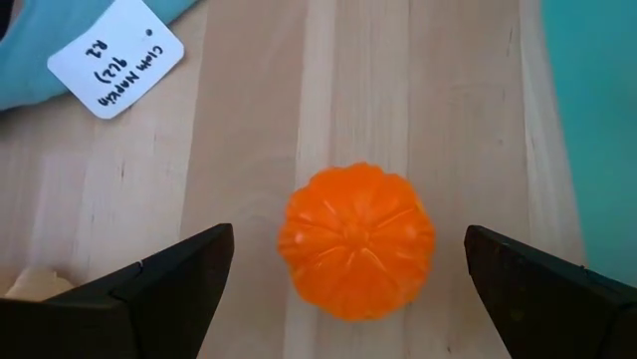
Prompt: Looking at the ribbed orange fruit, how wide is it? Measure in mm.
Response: Approx. 46 mm.

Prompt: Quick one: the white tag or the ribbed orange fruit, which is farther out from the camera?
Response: The white tag.

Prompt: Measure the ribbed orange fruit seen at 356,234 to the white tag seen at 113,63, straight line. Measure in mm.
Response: Approx. 132 mm.

